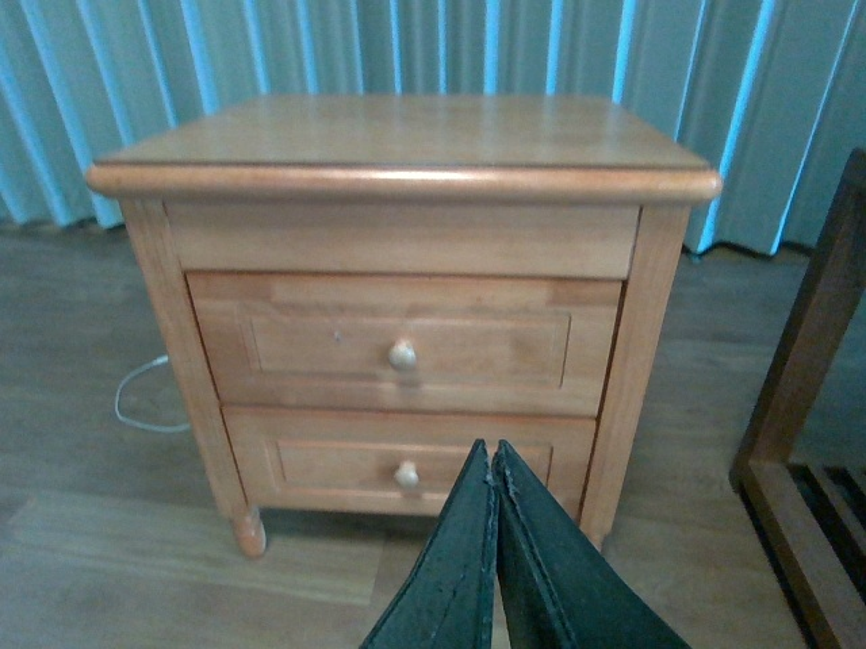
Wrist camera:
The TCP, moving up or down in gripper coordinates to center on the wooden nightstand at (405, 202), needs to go 0.049 meters down.
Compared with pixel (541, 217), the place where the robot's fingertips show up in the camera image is lower.
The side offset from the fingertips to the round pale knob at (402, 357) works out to 0.037 meters left.
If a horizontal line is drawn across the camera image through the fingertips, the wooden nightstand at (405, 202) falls above it.
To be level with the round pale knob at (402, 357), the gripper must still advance 0.322 meters.
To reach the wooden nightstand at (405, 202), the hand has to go left.
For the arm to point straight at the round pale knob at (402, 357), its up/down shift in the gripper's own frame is 0.188 meters down.
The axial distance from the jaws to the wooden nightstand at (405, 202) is 0.321 meters.
